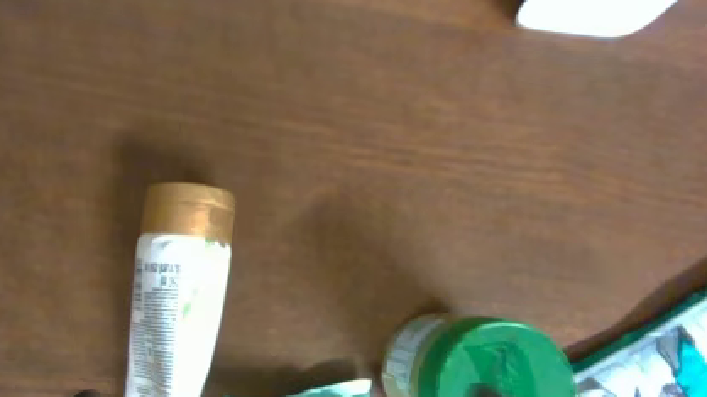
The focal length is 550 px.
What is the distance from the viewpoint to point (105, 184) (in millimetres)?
302

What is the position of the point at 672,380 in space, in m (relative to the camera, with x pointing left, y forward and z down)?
(-0.189, 0.345, 0.110)

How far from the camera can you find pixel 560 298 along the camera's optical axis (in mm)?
359

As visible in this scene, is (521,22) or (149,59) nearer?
(149,59)

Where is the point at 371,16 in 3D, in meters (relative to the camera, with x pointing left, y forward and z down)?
(-0.010, 0.363, -0.117)

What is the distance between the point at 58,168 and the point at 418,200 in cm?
21.5

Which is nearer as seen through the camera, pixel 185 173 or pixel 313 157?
pixel 185 173

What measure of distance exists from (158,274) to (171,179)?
0.071 m

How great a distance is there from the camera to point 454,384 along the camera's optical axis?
0.246m

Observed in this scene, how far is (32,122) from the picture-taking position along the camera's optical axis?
298 mm

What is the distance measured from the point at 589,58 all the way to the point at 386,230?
19.0cm

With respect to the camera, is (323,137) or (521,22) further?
(521,22)

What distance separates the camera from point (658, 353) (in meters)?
0.349

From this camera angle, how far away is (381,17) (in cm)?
36.4

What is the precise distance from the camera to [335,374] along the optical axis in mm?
315

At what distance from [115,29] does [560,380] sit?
307 millimetres

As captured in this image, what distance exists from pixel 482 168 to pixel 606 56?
4.91 inches

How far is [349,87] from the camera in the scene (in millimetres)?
350

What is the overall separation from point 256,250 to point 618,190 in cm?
24.2

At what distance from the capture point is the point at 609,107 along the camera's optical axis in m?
0.394

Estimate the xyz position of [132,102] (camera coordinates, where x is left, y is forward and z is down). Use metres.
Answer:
(0.131, 0.314, -0.057)

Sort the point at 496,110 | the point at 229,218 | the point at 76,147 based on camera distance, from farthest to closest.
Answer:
the point at 496,110, the point at 76,147, the point at 229,218

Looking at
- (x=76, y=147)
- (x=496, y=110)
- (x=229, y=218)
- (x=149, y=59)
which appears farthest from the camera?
(x=496, y=110)
